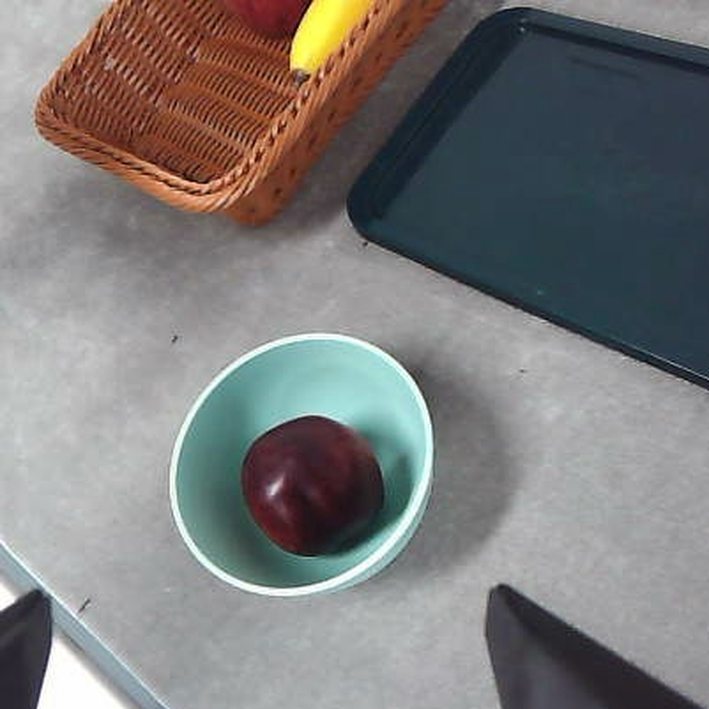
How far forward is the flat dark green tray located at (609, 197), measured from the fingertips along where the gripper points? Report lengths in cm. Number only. 29.8
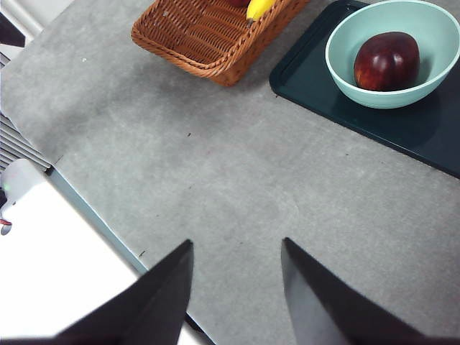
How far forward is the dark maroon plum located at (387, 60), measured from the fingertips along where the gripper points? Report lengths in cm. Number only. 21.7
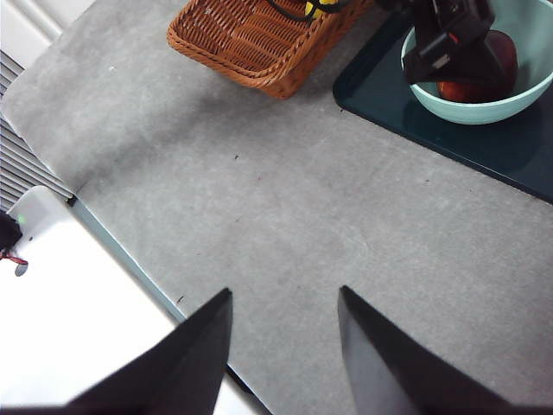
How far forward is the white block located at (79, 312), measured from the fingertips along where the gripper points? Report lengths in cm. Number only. 23.4
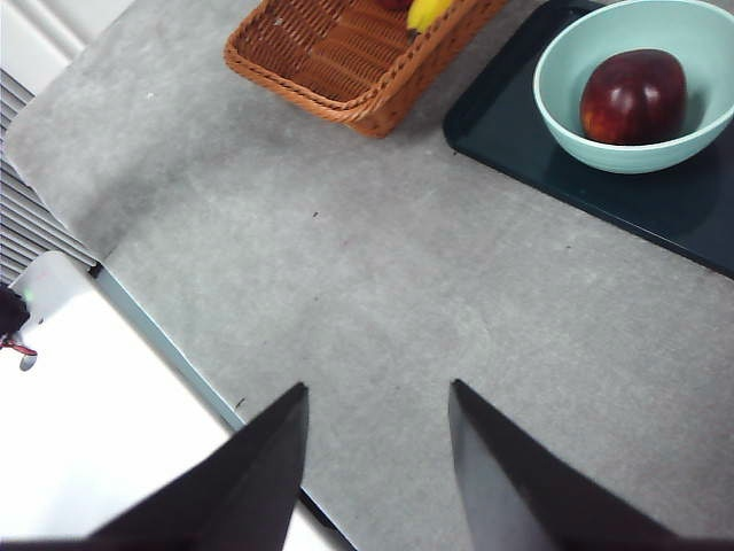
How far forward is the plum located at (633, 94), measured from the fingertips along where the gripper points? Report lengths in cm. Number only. 21.4
